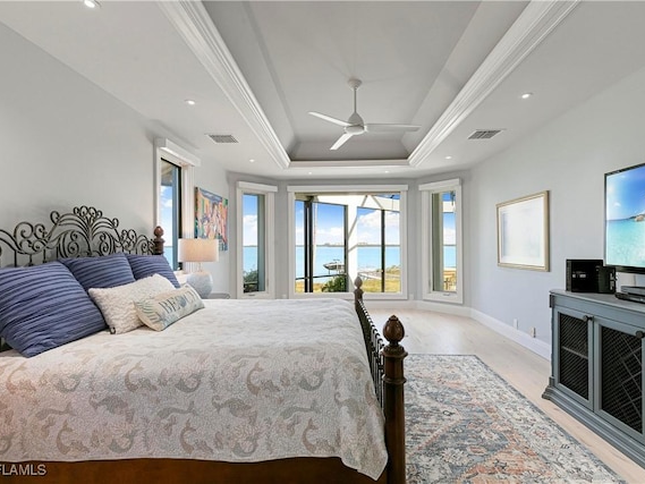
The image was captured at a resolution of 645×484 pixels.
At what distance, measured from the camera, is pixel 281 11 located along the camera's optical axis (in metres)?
2.47

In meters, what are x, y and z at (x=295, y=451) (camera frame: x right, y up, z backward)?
(-0.11, -0.83, -1.41)

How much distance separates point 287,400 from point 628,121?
3.20 meters

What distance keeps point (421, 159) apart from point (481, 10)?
288cm

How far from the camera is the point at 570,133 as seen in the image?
3.34 meters

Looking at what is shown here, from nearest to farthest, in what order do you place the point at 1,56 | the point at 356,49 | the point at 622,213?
the point at 1,56 → the point at 622,213 → the point at 356,49

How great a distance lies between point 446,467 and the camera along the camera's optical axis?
195cm

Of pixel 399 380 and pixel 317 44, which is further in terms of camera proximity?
pixel 317 44

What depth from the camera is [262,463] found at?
4.68ft

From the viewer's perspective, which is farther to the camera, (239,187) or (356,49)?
(239,187)

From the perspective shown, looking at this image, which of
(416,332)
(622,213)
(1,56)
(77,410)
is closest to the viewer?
(77,410)

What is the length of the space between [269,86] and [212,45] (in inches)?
54.3

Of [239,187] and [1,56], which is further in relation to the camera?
[239,187]

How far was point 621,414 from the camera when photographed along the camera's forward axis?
2.12 m

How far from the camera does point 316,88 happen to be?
3.79 m

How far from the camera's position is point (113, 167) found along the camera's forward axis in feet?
9.93

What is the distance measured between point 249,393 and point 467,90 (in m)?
3.06

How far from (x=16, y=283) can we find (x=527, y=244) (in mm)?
4576

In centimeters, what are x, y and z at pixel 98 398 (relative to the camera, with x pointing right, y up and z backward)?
(-89, -62, -143)

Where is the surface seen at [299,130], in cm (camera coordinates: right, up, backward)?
(-33, 165, -527)

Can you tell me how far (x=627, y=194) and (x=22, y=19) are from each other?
12.9 ft

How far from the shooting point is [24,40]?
216 cm

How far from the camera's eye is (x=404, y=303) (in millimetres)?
6573
